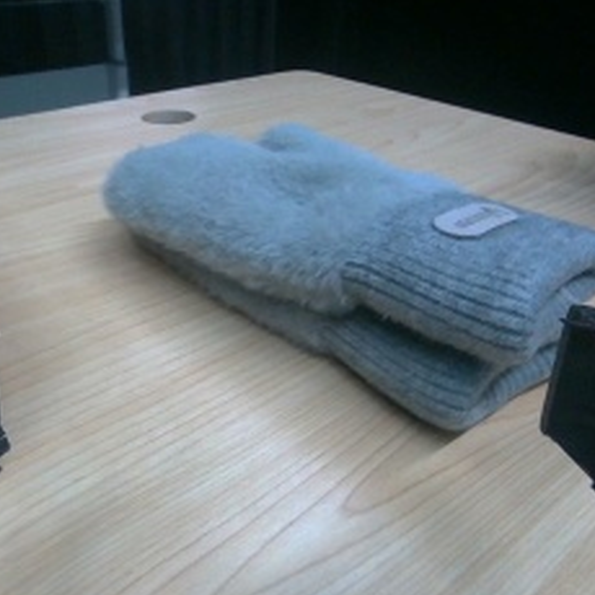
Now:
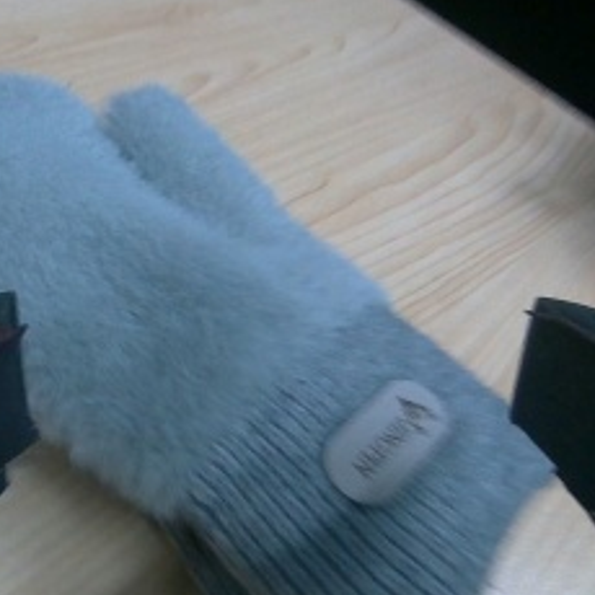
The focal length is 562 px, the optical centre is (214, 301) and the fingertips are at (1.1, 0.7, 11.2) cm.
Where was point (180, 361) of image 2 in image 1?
[334, 206]
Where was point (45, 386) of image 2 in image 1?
[249, 241]
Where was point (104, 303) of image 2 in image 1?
[280, 200]
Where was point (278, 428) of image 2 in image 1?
[401, 219]
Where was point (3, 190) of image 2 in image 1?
[210, 162]
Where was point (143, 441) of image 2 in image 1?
[316, 245]
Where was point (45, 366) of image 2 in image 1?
[249, 231]
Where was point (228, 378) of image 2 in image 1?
[365, 208]
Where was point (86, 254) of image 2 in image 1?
[266, 178]
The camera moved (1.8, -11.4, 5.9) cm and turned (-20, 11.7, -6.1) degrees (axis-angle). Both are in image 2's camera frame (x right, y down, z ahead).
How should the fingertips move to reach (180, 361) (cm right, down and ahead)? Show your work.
In image 1: (334, 206)
Lens distortion: small
Corrected for the turn = (334, 206) rotated by (20, -11.7, 6.1) degrees = (246, -3)
Shift in y = -3 - 361 = -364 px
Pixels from centre = -3 - 301 = -304 px
Depth = (focal length * move down - pixels from centre * move ahead) / shift = (562 * (-11.4) - (-304) * 5.9) / (-364) = (-6406.8 - (-1793.6)) / (-364) = -4613.2 / (-364) = 12.7 cm
Right of the camera = (x - centre x) * depth / focal length = (180 - 214) * 12.7 / 562 = -0.8 cm
Down from the camera = (y - centre y) * depth / focal length = (361 - 301) * 12.7 / 562 = 1.4 cm
From the fingertips = (right, down, depth) - fingertips = (-0.8, 1.4, 12.7) - (1.1, 0.7, 11.2) = (-1.9, 0.7, 1.5) cm
Between the fingers? maybe
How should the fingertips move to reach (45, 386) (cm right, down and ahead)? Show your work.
In image 1: (249, 241)
Lens distortion: small
Corrected for the turn = (249, 241) rotated by (20, -11.7, 6.1) degrees = (149, 22)
Shift in y = 22 - 386 = -364 px
Pixels from centre = 22 - 301 = -279 px
Depth = (focal length * move down - pixels from centre * move ahead) / shift = (562 * (-11.4) - (-279) * 5.9) / (-364) = (-6406.8 - (-1646.1)) / (-364) = -4760.7 / (-364) = 13.1 cm
Right of the camera = (x - centre x) * depth / focal length = (45 - 214) * 13.1 / 562 = -3.9 cm
Down from the camera = (y - centre y) * depth / focal length = (386 - 301) * 13.1 / 562 = 2.0 cm
From the fingertips = (right, down, depth) - fingertips = (-3.9, 2.0, 13.1) - (1.1, 0.7, 11.2) = (-5.0, 1.3, 1.9) cm
Between the fingers? no
